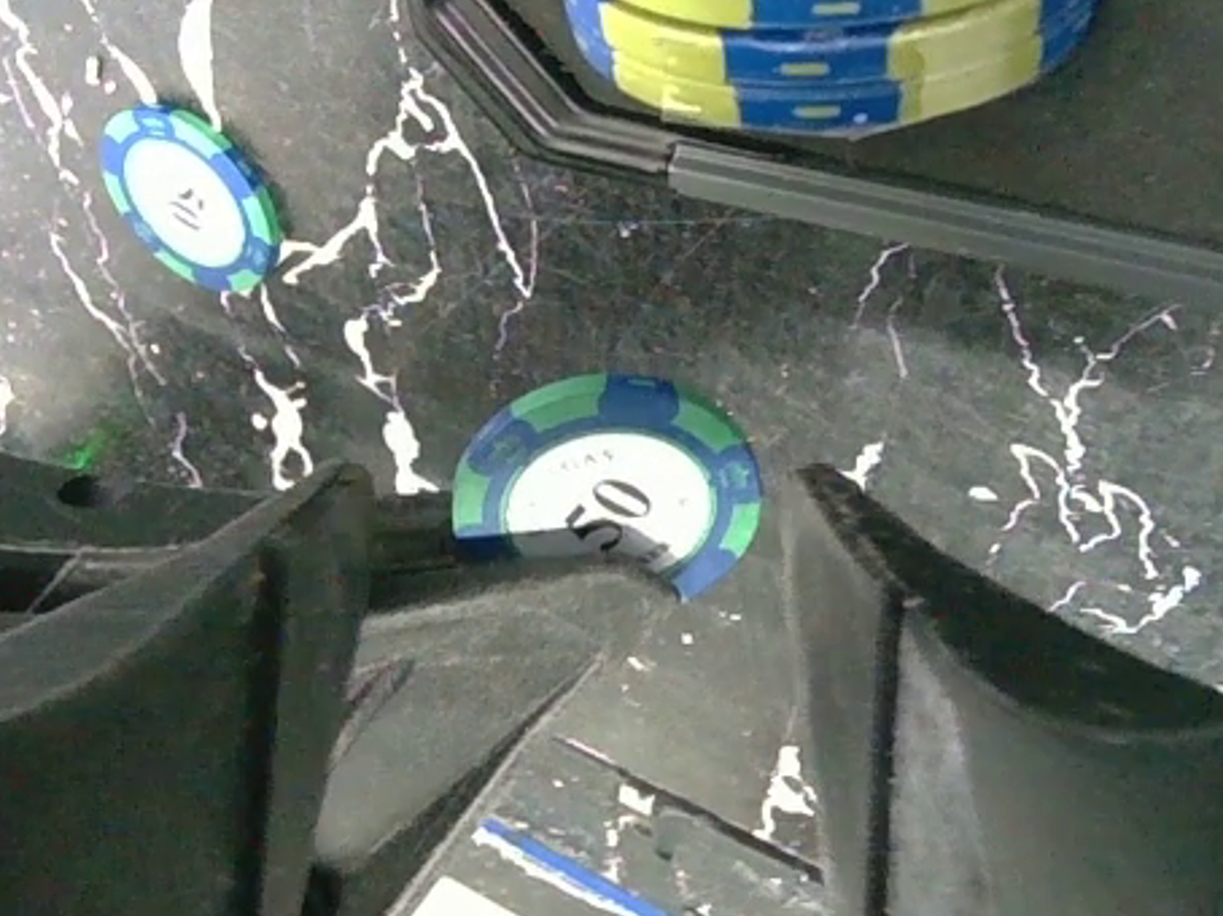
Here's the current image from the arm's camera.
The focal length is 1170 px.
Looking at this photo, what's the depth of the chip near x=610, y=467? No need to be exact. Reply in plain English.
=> Relative to the camera, the chip near x=610, y=467 sits at a depth of 6 inches.
